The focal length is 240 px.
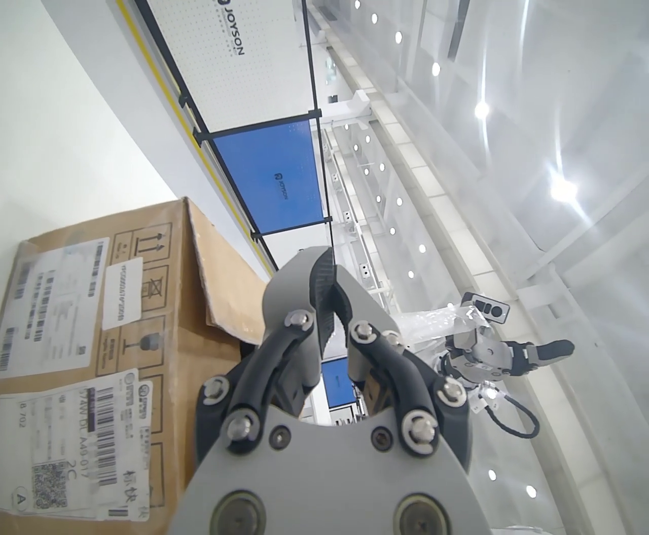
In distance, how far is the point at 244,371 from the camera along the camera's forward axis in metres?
0.07

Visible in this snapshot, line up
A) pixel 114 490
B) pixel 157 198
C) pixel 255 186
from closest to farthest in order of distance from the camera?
1. pixel 114 490
2. pixel 157 198
3. pixel 255 186

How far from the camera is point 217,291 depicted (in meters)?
0.18

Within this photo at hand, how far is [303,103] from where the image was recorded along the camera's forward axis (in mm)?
2065

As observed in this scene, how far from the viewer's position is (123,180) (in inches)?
13.23

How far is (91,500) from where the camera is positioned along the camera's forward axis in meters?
0.12

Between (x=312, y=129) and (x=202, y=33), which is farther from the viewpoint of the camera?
(x=312, y=129)

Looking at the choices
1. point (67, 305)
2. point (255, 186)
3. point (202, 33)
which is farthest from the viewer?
point (255, 186)

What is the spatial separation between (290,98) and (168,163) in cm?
114.2

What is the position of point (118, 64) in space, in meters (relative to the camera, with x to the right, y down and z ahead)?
(-1.176, -1.123, 1.208)

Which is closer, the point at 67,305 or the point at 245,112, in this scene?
the point at 67,305

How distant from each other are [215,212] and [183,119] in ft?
2.61

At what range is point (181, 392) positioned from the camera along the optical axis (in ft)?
0.47

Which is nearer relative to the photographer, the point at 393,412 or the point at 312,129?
the point at 393,412

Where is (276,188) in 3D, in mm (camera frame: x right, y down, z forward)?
(-628, -922, 2790)

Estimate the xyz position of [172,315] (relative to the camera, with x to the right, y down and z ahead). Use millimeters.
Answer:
(-105, 32, 157)

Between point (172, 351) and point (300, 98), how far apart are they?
95.10 inches

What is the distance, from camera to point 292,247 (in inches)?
142.85

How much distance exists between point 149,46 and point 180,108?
1.401 feet

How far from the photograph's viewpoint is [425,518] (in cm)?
4.5

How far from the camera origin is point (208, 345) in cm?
18.2

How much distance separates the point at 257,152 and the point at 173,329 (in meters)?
2.62

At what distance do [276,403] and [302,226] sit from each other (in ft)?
11.07
